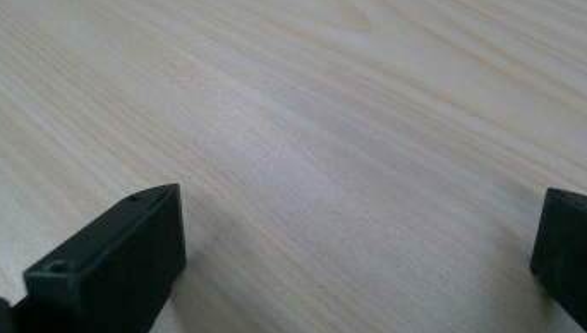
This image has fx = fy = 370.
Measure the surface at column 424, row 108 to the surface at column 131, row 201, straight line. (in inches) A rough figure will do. Straight line: 4 in.
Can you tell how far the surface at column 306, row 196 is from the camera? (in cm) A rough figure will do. 11 cm from the camera.
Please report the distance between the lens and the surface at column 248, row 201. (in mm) Roughly 108 mm.
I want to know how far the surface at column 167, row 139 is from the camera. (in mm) The camera is 120 mm from the surface at column 167, row 139.
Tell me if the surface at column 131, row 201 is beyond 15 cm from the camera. No
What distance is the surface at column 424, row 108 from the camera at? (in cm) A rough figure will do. The depth is 12 cm.
